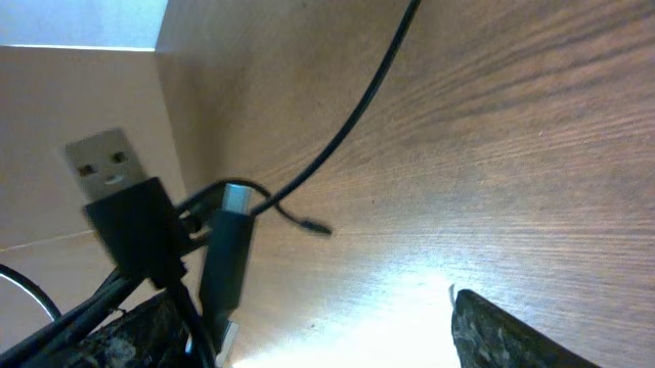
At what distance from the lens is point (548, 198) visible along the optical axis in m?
0.174

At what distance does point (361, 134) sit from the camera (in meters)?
0.279

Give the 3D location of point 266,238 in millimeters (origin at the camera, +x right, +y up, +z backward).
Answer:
(-84, -80, -481)

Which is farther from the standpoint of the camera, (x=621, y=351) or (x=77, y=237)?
(x=77, y=237)

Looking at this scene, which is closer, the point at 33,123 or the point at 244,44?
the point at 244,44

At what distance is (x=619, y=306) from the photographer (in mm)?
158

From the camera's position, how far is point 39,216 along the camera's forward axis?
2.133 feet

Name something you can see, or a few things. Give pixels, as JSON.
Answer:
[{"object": "USB plug", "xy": [107, 169]}]

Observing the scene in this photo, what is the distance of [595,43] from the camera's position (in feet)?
0.481

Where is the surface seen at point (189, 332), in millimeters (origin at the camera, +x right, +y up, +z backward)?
(-39, -43, -95)

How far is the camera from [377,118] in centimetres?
26.1

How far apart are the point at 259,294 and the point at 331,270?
241mm

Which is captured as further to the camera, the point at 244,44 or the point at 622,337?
the point at 244,44

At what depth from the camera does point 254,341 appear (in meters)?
0.625

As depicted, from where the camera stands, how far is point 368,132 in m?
0.272

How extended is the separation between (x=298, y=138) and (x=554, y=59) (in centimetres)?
24.6

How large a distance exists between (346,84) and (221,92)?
11.71 inches

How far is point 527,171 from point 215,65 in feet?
1.550
